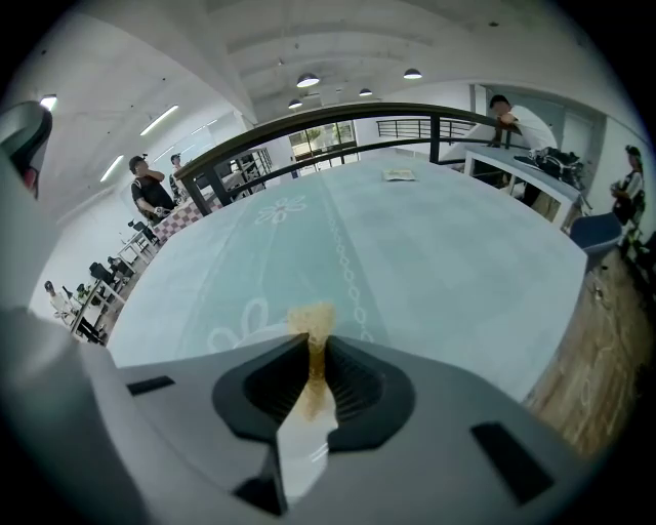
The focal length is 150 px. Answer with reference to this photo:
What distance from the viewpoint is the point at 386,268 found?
0.603ft

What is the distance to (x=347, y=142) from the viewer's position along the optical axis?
5.660 meters

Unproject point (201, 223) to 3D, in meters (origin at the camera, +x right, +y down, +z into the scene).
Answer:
(-0.497, -0.163, 0.548)

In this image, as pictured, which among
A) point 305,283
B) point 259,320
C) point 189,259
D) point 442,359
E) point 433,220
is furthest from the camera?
point 189,259

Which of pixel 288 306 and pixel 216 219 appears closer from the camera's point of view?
pixel 288 306

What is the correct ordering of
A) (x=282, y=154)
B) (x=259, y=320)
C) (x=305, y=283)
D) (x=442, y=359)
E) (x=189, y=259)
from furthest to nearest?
(x=282, y=154) > (x=189, y=259) > (x=305, y=283) > (x=259, y=320) > (x=442, y=359)

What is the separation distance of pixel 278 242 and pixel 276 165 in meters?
6.899

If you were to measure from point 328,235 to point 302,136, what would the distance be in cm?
704.1

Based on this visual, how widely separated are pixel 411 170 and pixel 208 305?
620 mm

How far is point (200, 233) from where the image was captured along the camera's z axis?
1.520 ft

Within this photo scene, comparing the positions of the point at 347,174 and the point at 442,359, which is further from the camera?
the point at 347,174

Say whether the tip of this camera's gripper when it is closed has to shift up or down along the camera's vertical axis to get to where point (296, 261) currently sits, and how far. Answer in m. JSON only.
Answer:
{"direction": "up", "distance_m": 0.053}

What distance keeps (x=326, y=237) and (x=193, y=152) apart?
542.8cm

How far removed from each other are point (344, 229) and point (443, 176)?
0.374 m

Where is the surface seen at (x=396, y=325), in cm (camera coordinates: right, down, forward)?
(7.3, 6.1, 13.4)

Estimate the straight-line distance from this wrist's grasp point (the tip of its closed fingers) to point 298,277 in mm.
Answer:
110

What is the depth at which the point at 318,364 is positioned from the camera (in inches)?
3.93

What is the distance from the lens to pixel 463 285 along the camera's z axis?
138 millimetres

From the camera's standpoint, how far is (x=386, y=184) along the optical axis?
1.205 feet

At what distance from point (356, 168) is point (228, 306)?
1.911ft

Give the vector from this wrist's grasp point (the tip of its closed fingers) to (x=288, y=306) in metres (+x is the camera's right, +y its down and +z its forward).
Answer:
(-0.031, 0.000, 0.073)

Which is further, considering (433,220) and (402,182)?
(402,182)

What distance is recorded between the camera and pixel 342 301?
0.547 ft

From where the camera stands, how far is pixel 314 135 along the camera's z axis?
521.7 cm

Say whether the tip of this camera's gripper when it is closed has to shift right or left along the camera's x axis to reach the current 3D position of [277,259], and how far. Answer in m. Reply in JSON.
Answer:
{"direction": "left", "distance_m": 0.062}

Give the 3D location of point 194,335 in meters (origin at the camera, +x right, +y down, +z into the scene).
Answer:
(-0.180, 0.106, 0.174)

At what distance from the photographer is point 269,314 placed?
177 mm
